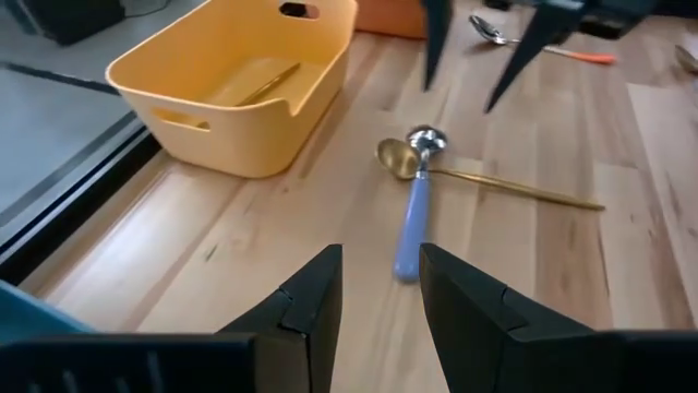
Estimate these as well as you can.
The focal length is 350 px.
How far would the fingers have to move in a straight line to touch the gold spoon @ <398, 157>? It's 20.2 cm.
teleop check: sideways distance from claw to the blue handle @ <412, 217>? Approximately 3.4 cm to the right.
Range to the blue handle @ <412, 217>? It's roughly 25.6 cm from the lens.
What is the separation between the fingertips and the orange bin @ <185, 78>? Around 30.5 cm, I'd say.
